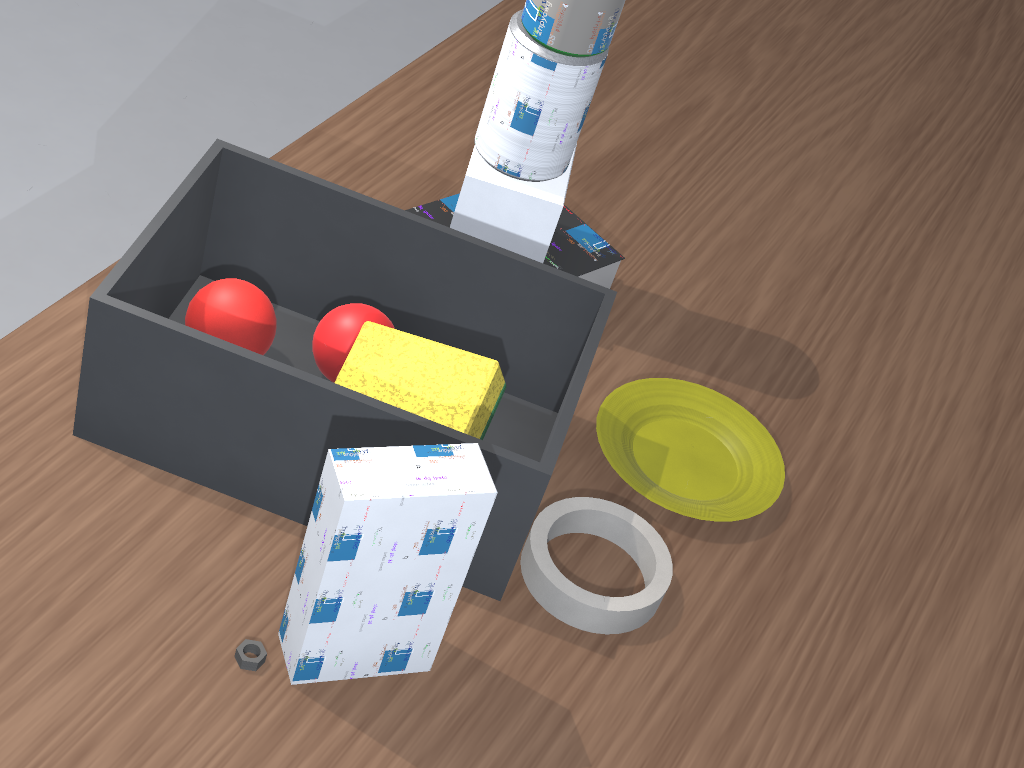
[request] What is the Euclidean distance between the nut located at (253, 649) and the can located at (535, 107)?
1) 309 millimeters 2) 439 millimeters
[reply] 2
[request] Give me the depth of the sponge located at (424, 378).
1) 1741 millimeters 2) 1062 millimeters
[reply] 2
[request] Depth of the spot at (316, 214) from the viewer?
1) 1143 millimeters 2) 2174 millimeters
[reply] 1
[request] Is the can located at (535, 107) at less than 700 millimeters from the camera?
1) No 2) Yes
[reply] 1
